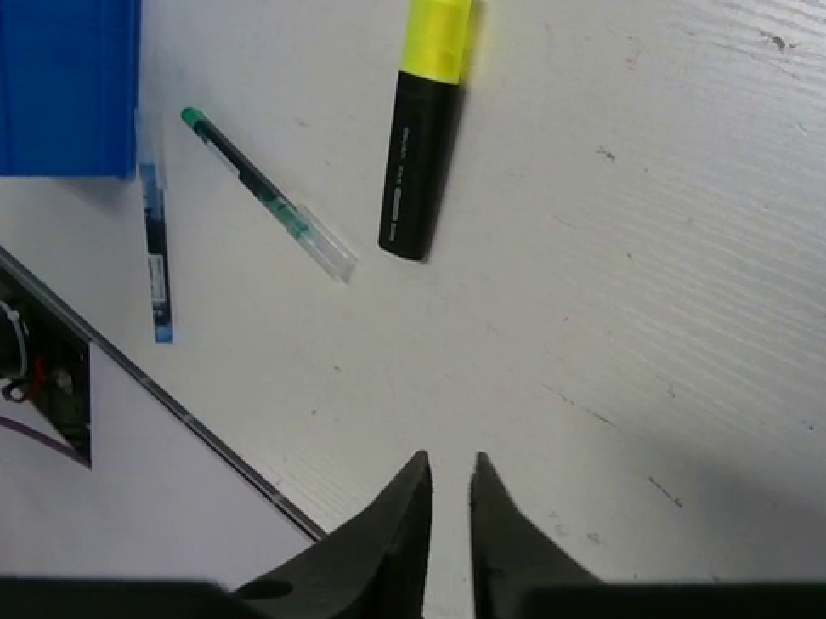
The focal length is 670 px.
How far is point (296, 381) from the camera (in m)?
0.370
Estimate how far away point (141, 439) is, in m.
0.489
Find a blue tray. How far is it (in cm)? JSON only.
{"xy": [34, 48], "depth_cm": 34.2}
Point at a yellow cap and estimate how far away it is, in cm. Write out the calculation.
Location: (435, 41)
Edge pixels: (408, 28), (466, 37)
Apparent size = sqrt((466 - 408)^2 + (37 - 28)^2) = 59 px
Actual size: about 2.2 cm
Distance from the camera = focal length * actual size / apparent size = 670 * 2.2 / 59 = 25.0 cm
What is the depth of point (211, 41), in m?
0.344
